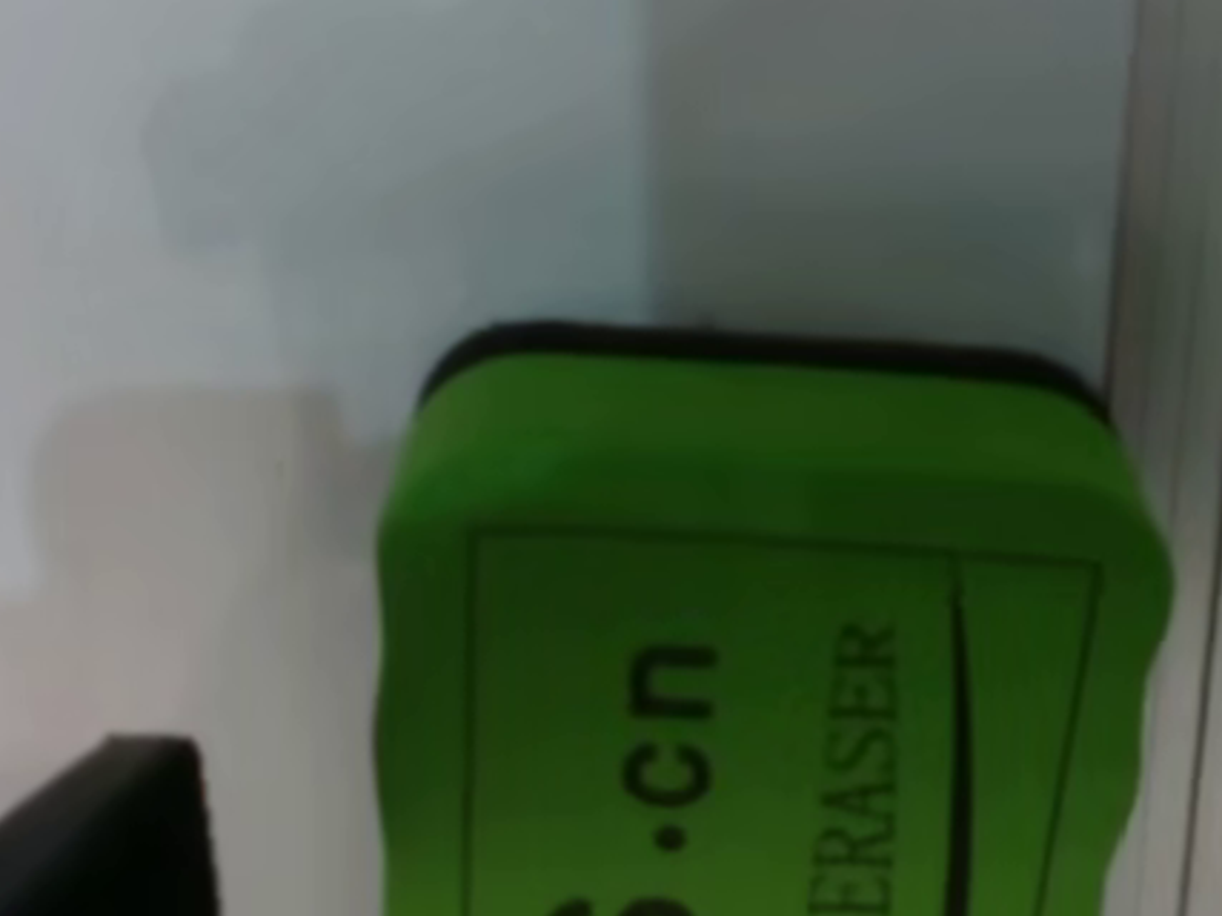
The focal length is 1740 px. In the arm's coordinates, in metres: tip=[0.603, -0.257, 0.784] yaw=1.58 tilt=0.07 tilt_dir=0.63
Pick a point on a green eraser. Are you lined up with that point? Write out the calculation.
Green eraser: at (776, 631)
Where the gripper would land: (784, 699)
Gap right in the picture ≈ -0.001 m
Gap up in the picture ≈ 0.006 m
Picture right, in the arm's axes = (cos(yaw), sin(yaw)) = (cos(1.58), sin(1.58)) = (-0.009, 1.000)
Picture up, in the arm's axes = (-sin(yaw), cos(yaw)) = (-1.000, -0.009)
Move = gap right × picture right + gap up × picture up = -0.001 × (-0.009, 1.000) + 0.006 × (-1.000, -0.009) = (-0.006, -0.001) m
Target = tip + move = (0.603, -0.257) + (-0.006, -0.001) = (0.597, -0.258) m
Length of the move = √((-0.006)² + (-0.001)²) = 0.006 m
Lined up (within 0.02 m)? 0.006 < 0.02, so yes
